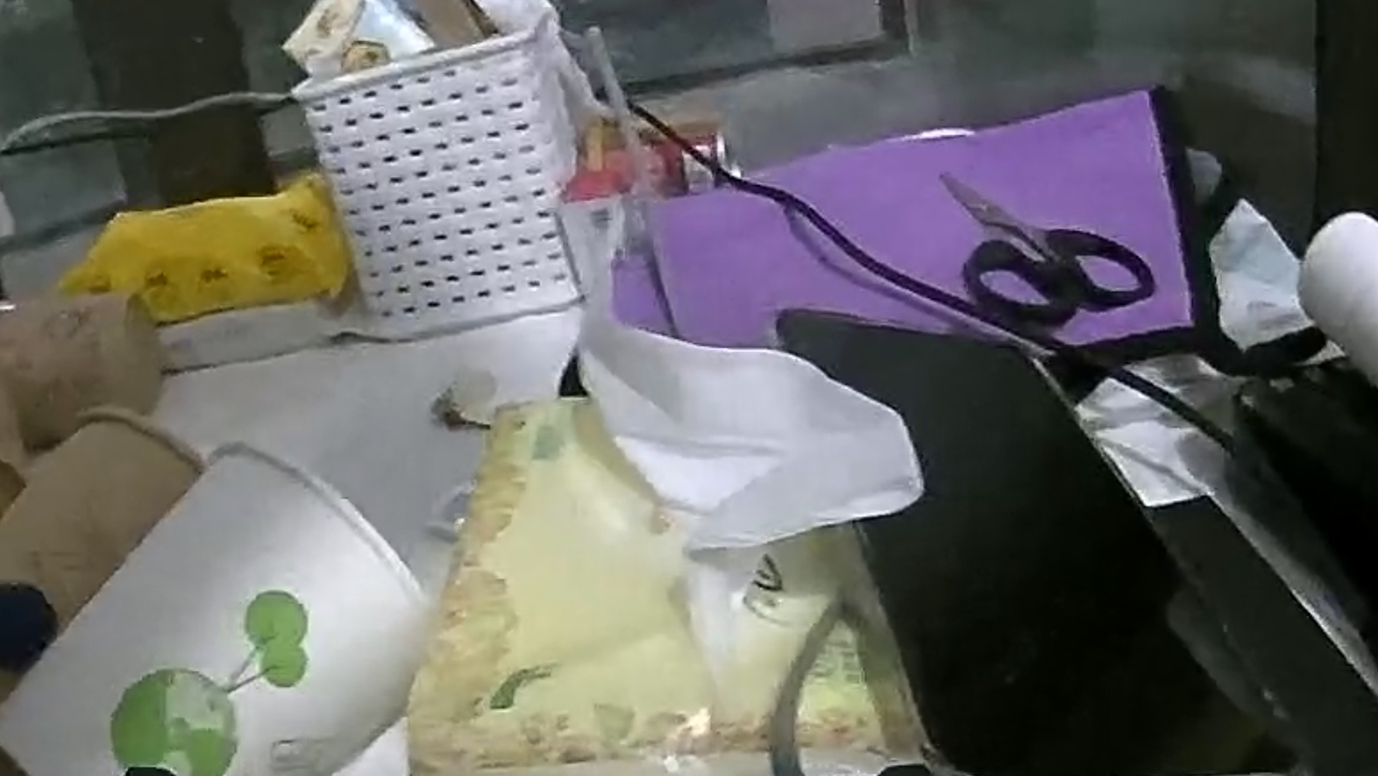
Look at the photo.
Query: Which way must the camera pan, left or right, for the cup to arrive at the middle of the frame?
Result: Left
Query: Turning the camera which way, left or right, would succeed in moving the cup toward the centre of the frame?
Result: Left
